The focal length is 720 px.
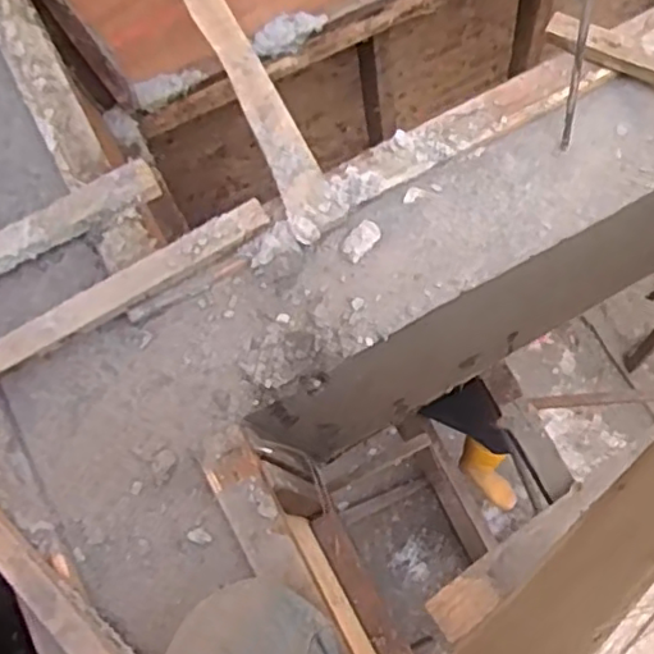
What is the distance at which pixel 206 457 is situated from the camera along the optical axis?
2.504 feet

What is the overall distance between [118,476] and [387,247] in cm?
37.1

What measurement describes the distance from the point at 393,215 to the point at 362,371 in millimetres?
183

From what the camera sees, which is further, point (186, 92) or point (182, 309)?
point (186, 92)

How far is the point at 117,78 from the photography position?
4.211 ft

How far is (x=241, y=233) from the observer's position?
811 millimetres

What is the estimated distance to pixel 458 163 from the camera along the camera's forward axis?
825mm

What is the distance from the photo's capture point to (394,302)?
2.599 feet

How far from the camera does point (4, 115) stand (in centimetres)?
96.3

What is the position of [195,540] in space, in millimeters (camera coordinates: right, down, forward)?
(-123, 214, 750)

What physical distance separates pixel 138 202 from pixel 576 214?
19.23 inches

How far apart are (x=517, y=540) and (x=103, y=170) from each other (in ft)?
2.45

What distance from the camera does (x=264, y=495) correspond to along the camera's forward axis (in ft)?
2.42

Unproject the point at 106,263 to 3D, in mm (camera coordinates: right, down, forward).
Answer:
(-232, -69, 864)

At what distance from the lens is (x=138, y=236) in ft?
2.81

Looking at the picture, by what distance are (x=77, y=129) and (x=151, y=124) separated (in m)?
0.50

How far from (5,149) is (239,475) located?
0.51 m

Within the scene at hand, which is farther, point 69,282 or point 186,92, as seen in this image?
point 186,92

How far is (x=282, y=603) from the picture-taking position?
2.077 ft

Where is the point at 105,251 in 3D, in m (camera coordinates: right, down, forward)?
(-0.233, -0.082, 0.861)
